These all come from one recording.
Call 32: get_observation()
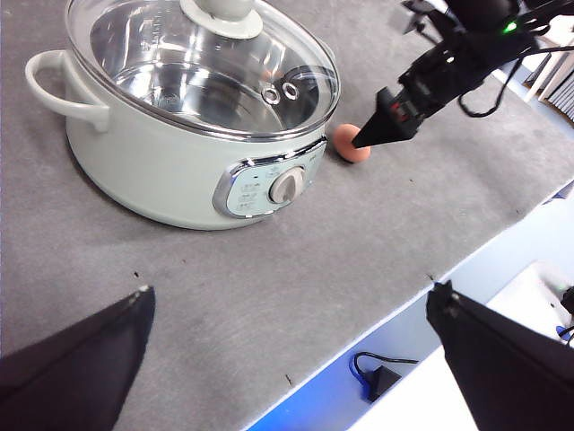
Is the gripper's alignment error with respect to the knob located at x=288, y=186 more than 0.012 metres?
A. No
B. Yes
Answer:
B. Yes
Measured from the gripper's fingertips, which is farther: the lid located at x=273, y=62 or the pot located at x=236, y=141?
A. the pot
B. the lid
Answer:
B. the lid
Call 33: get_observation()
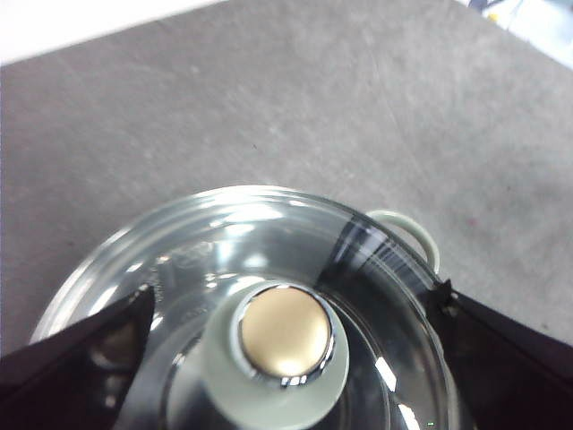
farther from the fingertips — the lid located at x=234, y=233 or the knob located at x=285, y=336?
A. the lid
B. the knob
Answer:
A. the lid
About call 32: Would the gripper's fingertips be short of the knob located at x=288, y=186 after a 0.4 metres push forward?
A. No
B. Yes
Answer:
A. No
